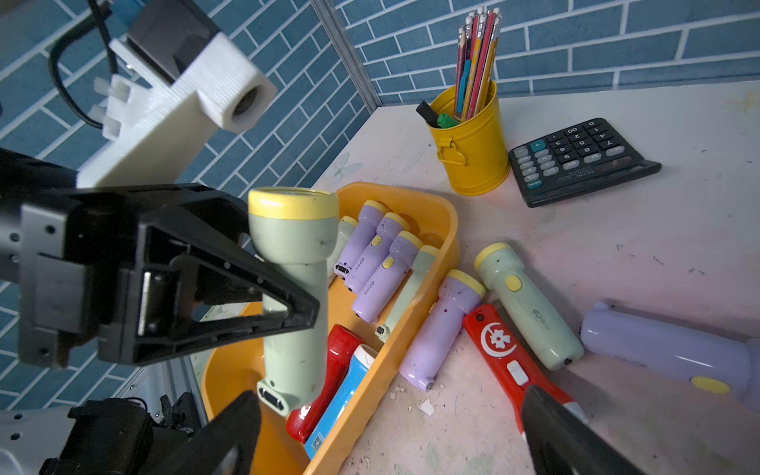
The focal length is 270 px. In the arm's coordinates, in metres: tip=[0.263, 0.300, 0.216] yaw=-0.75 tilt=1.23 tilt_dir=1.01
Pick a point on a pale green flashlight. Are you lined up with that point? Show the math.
Pale green flashlight: at (294, 242)
Where the gripper would land if it went straight down: (493, 459)
Offset right in the picture ≈ -0.033 m
Offset up in the picture ≈ 0.058 m
Picture right, in the arm's axes = (cos(yaw), sin(yaw)) = (cos(-0.75), sin(-0.75)) = (0.732, -0.682)
Picture up, in the arm's axes = (-sin(yaw), cos(yaw)) = (0.682, 0.732)
Move = offset right × picture right + offset up × picture up = -0.033 × (0.732, -0.682) + 0.058 × (0.682, 0.732) = (0.015, 0.065) m
New position = tip + move = (0.263, 0.300) + (0.015, 0.065) = (0.278, 0.365) m
Length of the move = √(0.015² + 0.065²) = 0.067 m
Lined up (within 0.02 m)? 0.067 ≥ 0.02, so no
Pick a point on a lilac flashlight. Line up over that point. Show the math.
Lilac flashlight: at (441, 329)
Where the gripper would land if it went straight down: (493, 459)
Offset right in the picture ≈ -0.020 m
Offset up in the picture ≈ 0.101 m
Picture right, in the arm's axes = (cos(yaw), sin(yaw)) = (cos(-0.75), sin(-0.75)) = (0.732, -0.682)
Picture up, in the arm's axes = (-sin(yaw), cos(yaw)) = (0.682, 0.732)
Move = offset right × picture right + offset up × picture up = -0.020 × (0.732, -0.682) + 0.101 × (0.682, 0.732) = (0.054, 0.088) m
New position = tip + move = (0.263, 0.300) + (0.054, 0.088) = (0.317, 0.388) m
Length of the move = √(0.054² + 0.088²) = 0.103 m
Lined up already (within 0.02 m)? 0.103 ≥ 0.02, so no
